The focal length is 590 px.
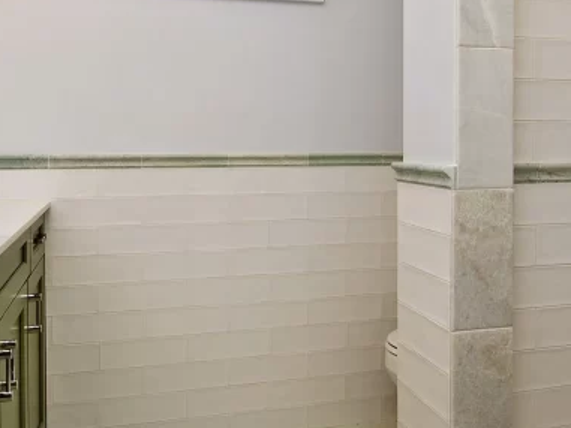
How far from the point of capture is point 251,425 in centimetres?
238

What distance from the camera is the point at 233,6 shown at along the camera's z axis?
2.16 metres

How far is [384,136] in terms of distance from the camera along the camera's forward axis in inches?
94.4

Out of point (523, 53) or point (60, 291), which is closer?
point (523, 53)

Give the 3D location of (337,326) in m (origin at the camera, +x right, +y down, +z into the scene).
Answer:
(0.21, 0.44, 2.44)

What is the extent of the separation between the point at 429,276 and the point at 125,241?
1.19 meters

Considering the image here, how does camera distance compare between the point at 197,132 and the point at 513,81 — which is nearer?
the point at 513,81

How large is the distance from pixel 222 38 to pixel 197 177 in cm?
54

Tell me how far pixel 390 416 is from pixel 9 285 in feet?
5.46

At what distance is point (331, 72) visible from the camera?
2.30 meters

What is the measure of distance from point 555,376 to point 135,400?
1449 millimetres

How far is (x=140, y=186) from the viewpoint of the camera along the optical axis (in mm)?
2182

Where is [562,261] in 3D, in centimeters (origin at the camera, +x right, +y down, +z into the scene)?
(69, 11, 150)

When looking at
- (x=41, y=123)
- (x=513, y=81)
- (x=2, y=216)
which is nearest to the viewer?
(x=513, y=81)

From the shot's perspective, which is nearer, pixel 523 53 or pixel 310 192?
pixel 523 53

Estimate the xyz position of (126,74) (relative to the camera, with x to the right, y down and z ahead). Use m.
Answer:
(-0.58, -0.52, 2.10)

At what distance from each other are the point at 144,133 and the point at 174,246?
434 mm

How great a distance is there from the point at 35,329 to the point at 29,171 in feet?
1.93

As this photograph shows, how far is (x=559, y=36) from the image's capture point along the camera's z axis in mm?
1405

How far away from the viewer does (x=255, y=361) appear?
2366 mm

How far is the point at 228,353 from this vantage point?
2334 millimetres

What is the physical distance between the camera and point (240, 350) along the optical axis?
2346 millimetres

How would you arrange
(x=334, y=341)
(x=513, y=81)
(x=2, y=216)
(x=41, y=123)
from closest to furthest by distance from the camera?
(x=513, y=81)
(x=2, y=216)
(x=41, y=123)
(x=334, y=341)
